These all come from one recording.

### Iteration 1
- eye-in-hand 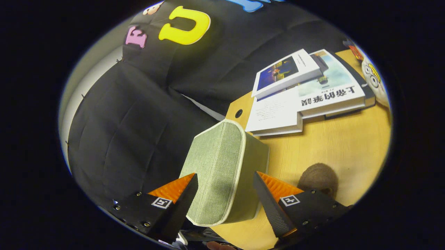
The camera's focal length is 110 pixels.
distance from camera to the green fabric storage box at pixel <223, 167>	21.1cm
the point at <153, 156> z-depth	68.9cm
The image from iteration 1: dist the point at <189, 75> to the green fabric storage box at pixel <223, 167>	74.0cm

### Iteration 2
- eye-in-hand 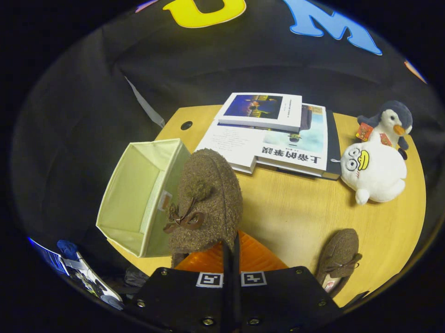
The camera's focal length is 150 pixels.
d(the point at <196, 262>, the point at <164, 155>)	34.8cm

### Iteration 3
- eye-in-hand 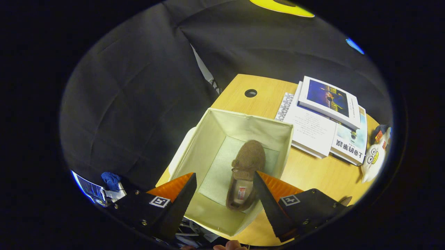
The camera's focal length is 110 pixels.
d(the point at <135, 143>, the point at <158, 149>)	20.3cm
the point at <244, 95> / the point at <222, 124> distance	25.5cm

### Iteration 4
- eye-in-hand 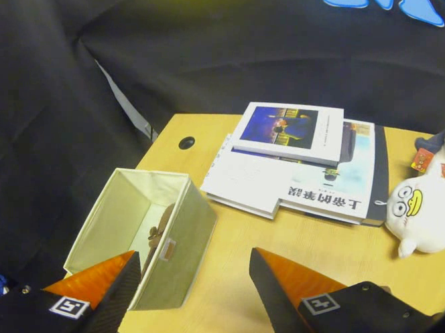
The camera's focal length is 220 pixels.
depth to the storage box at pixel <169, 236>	30.5cm
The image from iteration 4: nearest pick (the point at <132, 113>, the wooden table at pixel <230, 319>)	the wooden table at pixel <230, 319>
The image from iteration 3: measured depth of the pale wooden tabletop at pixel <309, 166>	25.8cm
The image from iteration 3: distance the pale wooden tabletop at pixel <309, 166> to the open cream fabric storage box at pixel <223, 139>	29.9cm
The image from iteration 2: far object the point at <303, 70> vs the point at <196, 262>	the point at <303, 70>
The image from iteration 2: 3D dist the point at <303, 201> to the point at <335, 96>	46.7cm
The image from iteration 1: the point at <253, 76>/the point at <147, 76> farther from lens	the point at <147, 76>
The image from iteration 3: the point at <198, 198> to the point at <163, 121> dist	60.0cm
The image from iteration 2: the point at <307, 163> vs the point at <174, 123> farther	the point at <174, 123>
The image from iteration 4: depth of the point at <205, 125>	73.0cm
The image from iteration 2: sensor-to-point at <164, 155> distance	38.2cm
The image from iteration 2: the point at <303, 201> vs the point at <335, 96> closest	the point at <303, 201>
